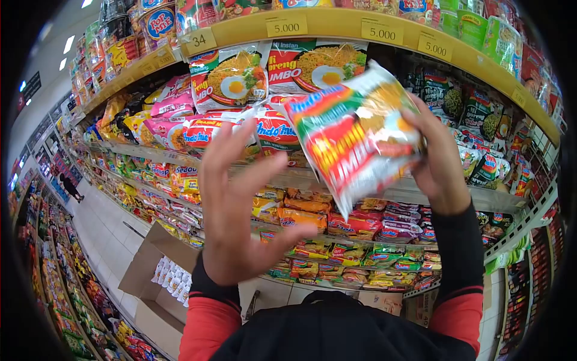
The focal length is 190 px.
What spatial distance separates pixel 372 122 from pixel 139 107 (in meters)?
0.618

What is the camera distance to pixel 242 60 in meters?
0.217

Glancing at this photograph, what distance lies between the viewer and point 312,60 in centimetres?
21.3

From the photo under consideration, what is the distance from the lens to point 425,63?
263 mm

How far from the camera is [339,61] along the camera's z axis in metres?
0.207

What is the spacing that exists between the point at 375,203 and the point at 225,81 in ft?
1.346

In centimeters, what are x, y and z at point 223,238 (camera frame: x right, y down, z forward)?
(-4.7, 4.3, 11.9)

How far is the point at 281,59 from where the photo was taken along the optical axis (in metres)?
0.224

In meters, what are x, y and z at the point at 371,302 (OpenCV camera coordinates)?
(0.508, 0.792, 0.885)

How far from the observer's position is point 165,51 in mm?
204

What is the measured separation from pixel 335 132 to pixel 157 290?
1.210 metres

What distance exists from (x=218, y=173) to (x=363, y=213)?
15.95 inches

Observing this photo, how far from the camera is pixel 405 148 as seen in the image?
0.148m

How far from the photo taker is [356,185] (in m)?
0.145

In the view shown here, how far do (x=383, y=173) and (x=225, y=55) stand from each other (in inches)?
10.35

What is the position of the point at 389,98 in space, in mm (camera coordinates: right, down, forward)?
(102, -82, 160)

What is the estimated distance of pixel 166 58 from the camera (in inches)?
8.69

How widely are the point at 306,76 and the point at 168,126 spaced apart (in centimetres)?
28.1
